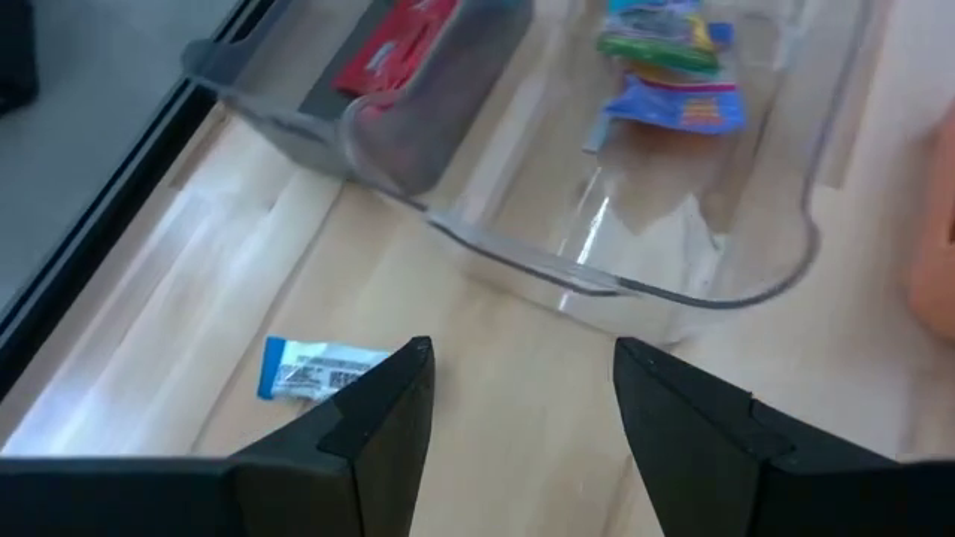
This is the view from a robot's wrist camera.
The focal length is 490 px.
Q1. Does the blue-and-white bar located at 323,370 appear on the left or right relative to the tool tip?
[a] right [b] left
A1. [b]

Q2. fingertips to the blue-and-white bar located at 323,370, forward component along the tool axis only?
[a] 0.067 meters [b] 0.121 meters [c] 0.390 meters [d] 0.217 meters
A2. [b]

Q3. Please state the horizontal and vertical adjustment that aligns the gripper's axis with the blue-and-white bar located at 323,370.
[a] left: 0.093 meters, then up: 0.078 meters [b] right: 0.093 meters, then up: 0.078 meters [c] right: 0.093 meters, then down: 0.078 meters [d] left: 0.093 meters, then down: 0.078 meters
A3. [d]

